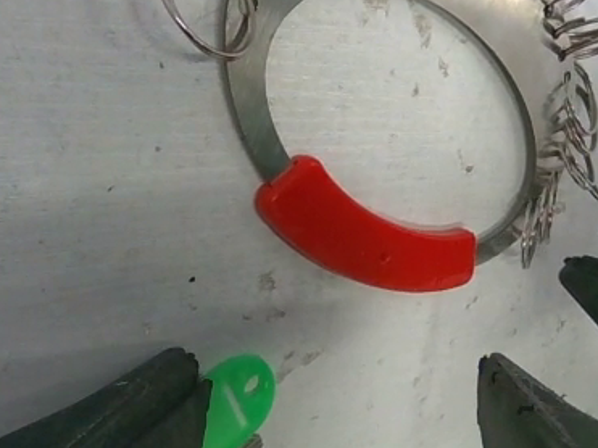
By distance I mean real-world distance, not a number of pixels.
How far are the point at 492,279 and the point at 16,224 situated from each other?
0.489 feet

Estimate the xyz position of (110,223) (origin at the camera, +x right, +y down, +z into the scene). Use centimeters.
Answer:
(-3.5, 0.0, 13.3)

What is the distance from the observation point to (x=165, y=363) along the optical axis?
0.434ft

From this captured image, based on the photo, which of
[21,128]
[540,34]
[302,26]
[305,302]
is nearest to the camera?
[21,128]

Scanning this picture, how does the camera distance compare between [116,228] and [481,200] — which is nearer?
[116,228]

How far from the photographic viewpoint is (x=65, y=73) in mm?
121

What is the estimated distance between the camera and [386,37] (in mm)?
163

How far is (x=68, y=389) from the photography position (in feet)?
0.449

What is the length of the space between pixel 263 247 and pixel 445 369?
92 mm

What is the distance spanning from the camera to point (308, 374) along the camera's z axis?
0.587 feet

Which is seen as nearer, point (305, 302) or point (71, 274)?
point (71, 274)

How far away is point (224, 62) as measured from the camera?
139 mm

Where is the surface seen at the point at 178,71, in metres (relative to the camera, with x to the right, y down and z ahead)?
(-0.022, -0.028, 0.133)

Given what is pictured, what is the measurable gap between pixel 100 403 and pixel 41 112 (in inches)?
1.92

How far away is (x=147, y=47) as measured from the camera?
128 millimetres

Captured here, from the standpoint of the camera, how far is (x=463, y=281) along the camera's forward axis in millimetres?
204

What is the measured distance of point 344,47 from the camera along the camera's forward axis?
156 mm

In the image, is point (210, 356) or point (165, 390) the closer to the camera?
point (165, 390)

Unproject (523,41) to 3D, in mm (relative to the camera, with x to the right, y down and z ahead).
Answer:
(63, -51, 194)

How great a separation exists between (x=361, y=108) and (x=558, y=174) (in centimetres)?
9.5

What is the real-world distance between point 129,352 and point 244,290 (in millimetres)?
28

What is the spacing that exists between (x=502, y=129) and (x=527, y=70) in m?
0.018

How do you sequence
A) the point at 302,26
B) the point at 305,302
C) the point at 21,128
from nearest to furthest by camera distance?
the point at 21,128, the point at 302,26, the point at 305,302
